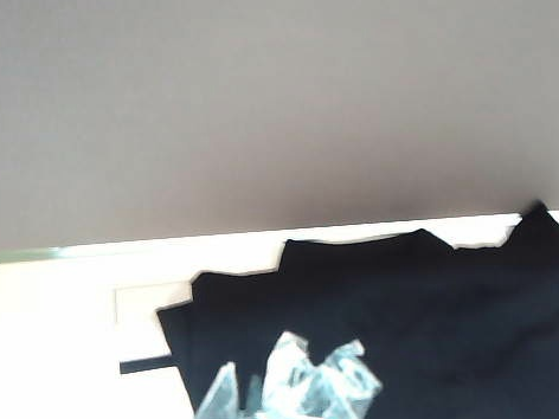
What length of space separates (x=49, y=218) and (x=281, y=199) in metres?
0.223

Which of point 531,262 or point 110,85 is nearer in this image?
point 110,85

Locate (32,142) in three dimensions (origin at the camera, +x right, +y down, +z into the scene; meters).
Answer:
(-0.203, -0.055, 0.449)

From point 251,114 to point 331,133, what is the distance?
85 mm

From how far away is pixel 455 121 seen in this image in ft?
1.780

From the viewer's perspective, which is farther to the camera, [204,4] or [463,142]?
[463,142]

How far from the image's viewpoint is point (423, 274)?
1.828 ft

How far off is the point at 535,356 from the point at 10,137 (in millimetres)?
501

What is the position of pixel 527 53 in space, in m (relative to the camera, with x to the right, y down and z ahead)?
(0.238, -0.149, 0.504)

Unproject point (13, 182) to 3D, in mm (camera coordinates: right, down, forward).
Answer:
(-229, -23, 472)

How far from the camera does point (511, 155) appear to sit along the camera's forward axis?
1.966ft

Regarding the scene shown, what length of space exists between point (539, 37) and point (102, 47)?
0.390 m

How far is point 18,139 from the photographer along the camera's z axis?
443 mm

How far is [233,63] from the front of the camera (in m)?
0.443

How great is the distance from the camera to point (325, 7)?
42.8cm

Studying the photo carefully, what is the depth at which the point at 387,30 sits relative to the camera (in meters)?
0.453

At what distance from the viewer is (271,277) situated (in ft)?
1.751

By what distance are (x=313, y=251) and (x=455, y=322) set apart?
0.155m

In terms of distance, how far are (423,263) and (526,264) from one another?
0.425ft

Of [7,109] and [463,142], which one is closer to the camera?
[7,109]

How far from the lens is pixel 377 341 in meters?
0.493
